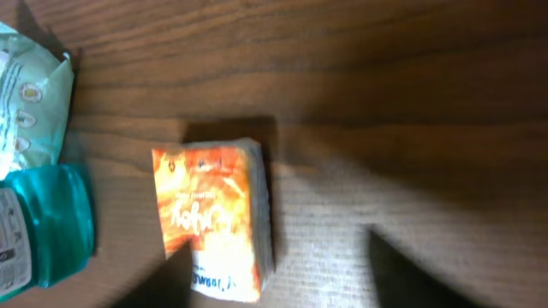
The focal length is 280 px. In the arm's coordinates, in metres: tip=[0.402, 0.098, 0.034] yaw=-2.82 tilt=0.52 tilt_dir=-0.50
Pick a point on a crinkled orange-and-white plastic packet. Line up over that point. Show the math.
Crinkled orange-and-white plastic packet: at (211, 192)
Spot straight below the gripper: (304, 218)
Error right in the picture ≈ -0.035 m
Error up in the picture ≈ 0.015 m
Picture right, in the arm's axes = (cos(yaw), sin(yaw)) = (cos(-2.82), sin(-2.82)) = (-0.949, -0.316)
Picture up, in the arm's axes = (-sin(yaw), cos(yaw)) = (0.316, -0.949)
Move = error right * picture right + error up * picture up = -0.035 * (-0.949, -0.316) + 0.015 * (0.316, -0.949) = (0.038, -0.003) m
Target = tip + move = (0.402, 0.098) + (0.038, -0.003) = (0.440, 0.095) m
Length of the move = sqrt(0.038^2 + (-0.003)^2) = 0.038 m
Already lined up (within 0.02 m)? 0.038 >= 0.02, so no
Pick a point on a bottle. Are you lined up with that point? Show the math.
Bottle: at (46, 214)
Spot straight below the gripper: (304, 218)
Error right in the picture ≈ -0.154 m
Error up in the picture ≈ -0.008 m
Picture right, in the arm's axes = (cos(yaw), sin(yaw)) = (cos(-2.82), sin(-2.82)) = (-0.949, -0.316)
Picture up, in the arm's axes = (-sin(yaw), cos(yaw)) = (0.316, -0.949)
Move = error right * picture right + error up * picture up = -0.154 * (-0.949, -0.316) + (-0.008) * (0.316, -0.949) = (0.144, 0.056) m
Target = tip + move = (0.402, 0.098) + (0.144, 0.056) = (0.546, 0.154) m
Length of the move = sqrt(0.144^2 + 0.056^2) = 0.155 m
Lined up (within 0.02 m)? 0.155 >= 0.02, so no
